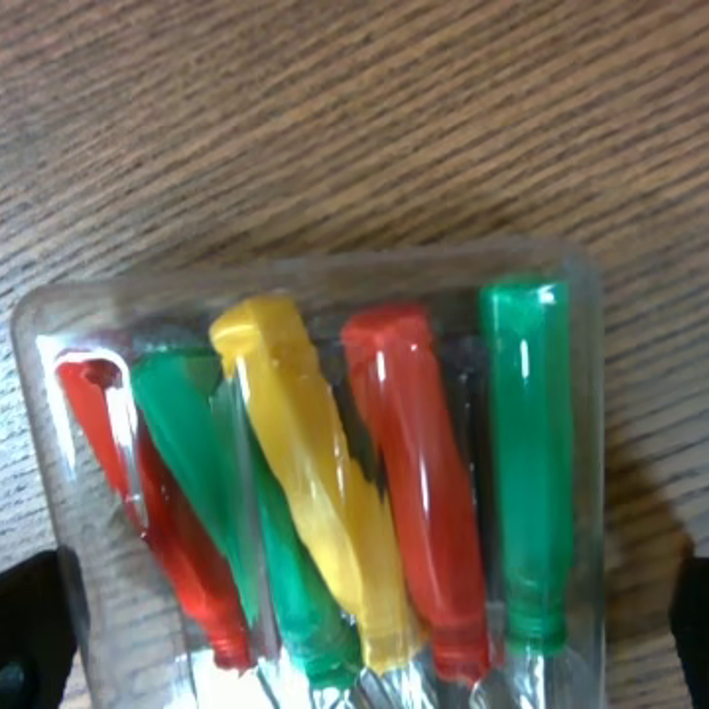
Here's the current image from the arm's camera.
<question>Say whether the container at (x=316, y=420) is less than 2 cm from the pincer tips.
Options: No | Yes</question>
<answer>No</answer>
